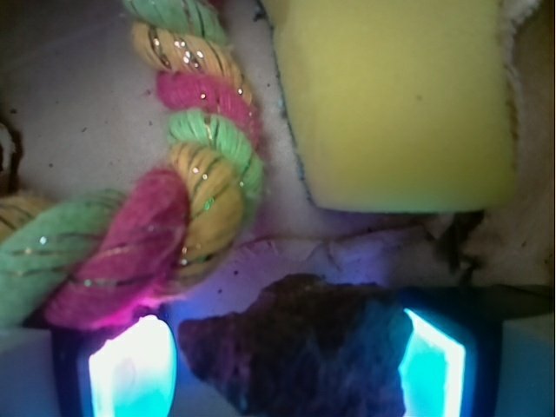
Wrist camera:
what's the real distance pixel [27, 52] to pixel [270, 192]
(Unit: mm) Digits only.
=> 70
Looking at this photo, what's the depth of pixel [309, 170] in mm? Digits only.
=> 45
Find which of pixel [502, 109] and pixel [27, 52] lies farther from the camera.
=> pixel [27, 52]
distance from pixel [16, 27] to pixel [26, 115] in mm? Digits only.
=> 24
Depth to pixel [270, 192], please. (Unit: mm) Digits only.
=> 63
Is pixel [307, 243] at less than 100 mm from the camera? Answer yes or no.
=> yes
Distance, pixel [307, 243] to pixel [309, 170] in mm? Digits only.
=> 22
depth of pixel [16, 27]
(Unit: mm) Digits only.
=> 63
